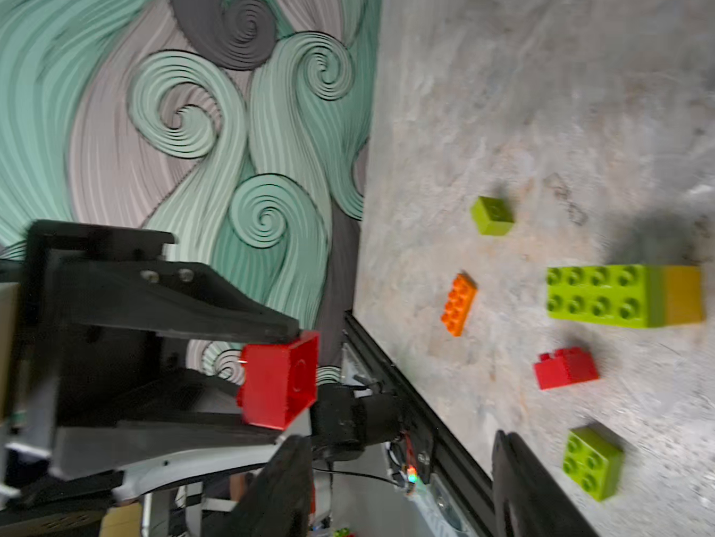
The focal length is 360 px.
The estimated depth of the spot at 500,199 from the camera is 33.7 cm.
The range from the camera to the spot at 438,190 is 44.2 cm.
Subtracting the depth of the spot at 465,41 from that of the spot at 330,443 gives 11.6 cm.
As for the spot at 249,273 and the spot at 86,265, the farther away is the spot at 249,273.
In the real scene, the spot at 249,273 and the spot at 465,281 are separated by 49.6 cm, point to point.
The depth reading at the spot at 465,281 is 38.7 cm.
